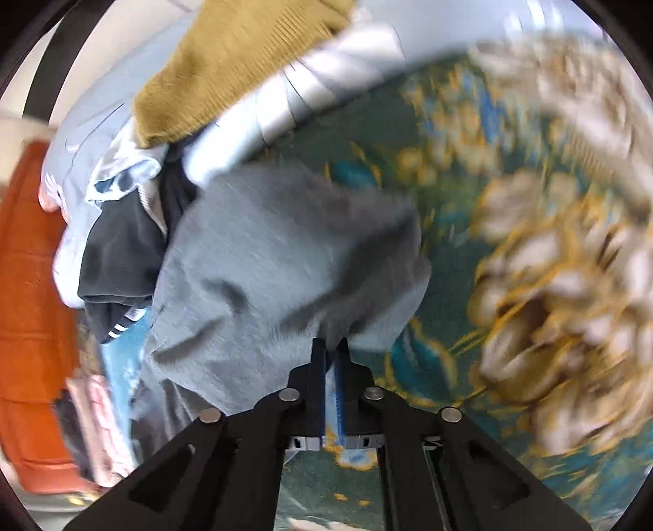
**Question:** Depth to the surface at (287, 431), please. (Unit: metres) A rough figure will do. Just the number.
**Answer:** 0.07

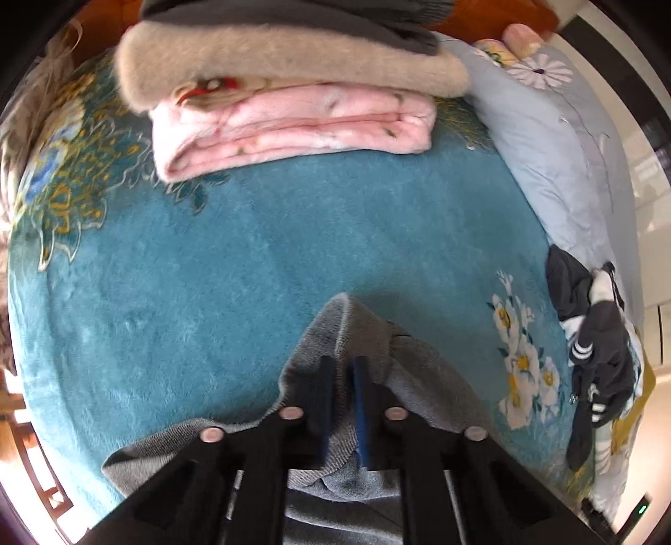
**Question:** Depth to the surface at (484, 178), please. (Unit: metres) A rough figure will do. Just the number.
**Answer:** 0.30

